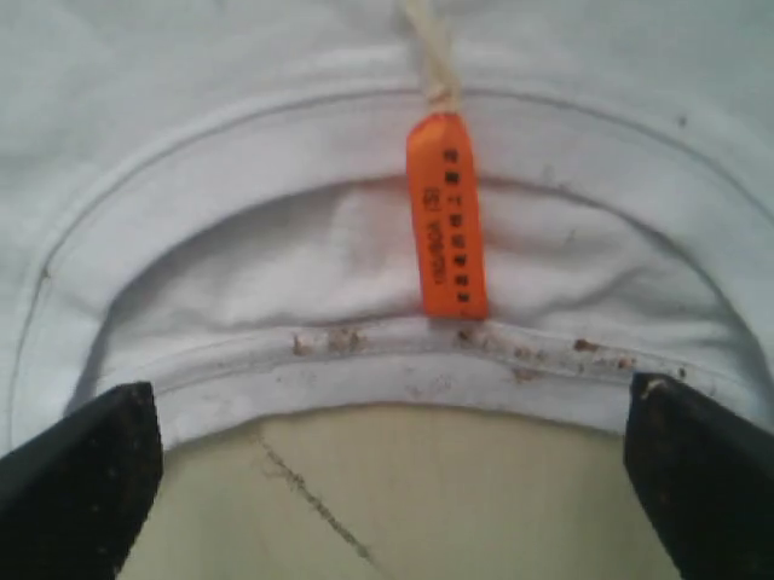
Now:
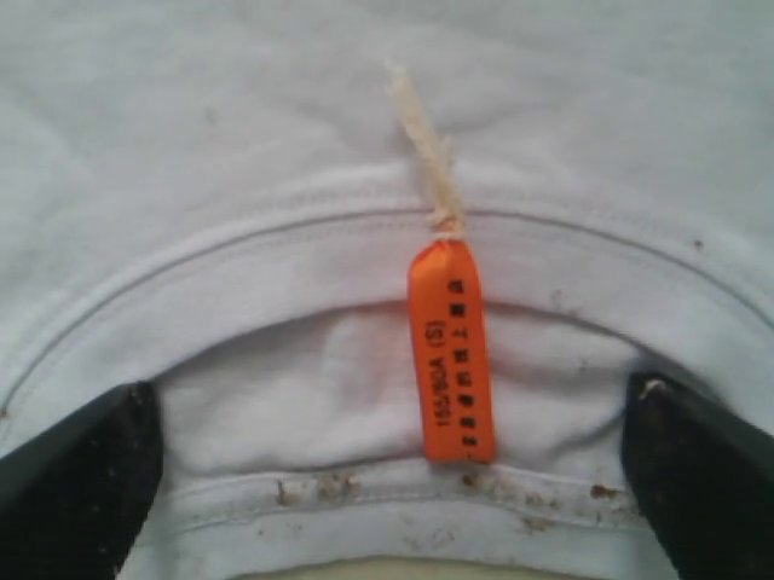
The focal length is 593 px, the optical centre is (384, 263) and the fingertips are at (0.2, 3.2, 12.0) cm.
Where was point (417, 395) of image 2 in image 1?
[416, 257]
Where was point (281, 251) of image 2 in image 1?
[289, 129]
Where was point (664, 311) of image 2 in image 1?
[649, 185]
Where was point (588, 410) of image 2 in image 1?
[575, 275]
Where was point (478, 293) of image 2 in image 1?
[471, 162]
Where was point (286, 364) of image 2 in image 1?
[297, 233]
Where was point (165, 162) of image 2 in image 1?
[178, 44]
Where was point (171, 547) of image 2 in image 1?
[200, 391]
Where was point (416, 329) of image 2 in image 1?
[414, 195]
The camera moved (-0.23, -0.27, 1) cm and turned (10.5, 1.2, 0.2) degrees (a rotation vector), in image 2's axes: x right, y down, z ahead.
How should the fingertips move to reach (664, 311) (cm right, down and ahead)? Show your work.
Match in image 1: (649, 185)
Lens distortion: small
Corrected for the turn = (649, 185) rotated by (-10.5, -1.2, -0.2) degrees = (632, 293)
Shift in x = 632 - 664 = -32 px
Pixels from centre = 632 - 384 = 248 px
Depth = (focal length * move right - pixels from centre * move ahead) / shift = (593 * (-0.23) - 248 * 1) / (-32) = (-136.39 - 248) / (-32) = -384.39 / (-32) = 12.0 cm
Right of the camera = (x - centre x) * depth / focal length = (664 - 384) * 12.0 / 593 = 5.7 cm
Down from the camera = (y - centre y) * depth / focal length = (311 - 263) * 12.0 / 593 = 1.0 cm
Offset = (right, down, depth) - fingertips = (5.7, 1.0, 12.0) - (0.2, 3.2, 12.0) = (5.5, -2.2, 0.0) cm
Is that point where the fingertips would close? no
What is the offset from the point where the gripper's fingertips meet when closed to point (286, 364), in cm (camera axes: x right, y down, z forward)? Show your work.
Match in image 1: (297, 233)
Lens distortion: small
Corrected for the turn = (297, 233) rotated by (-10.5, -1.2, -0.2) degrees = (284, 343)
Shift in y = 343 - 364 = -21 px
Pixels from centre = 343 - 263 = 80 px
Depth = (focal length * move down - pixels from centre * move ahead) / shift = (593 * (-0.27) - 80 * 1) / (-21) = (-160.11 - 80) / (-21) = -240.11 / (-21) = 11.4 cm
Right of the camera = (x - centre x) * depth / focal length = (286 - 384) * 11.4 / 593 = -1.9 cm
Down from the camera = (y - centre y) * depth / focal length = (364 - 263) * 11.4 / 593 = 1.9 cm
Offset = (right, down, depth) - fingertips = (-1.9, 1.9, 11.4) - (0.2, 3.2, 12.0) = (-2.1, -1.3, -0.6) cm
Is that point where the fingertips would close? maybe
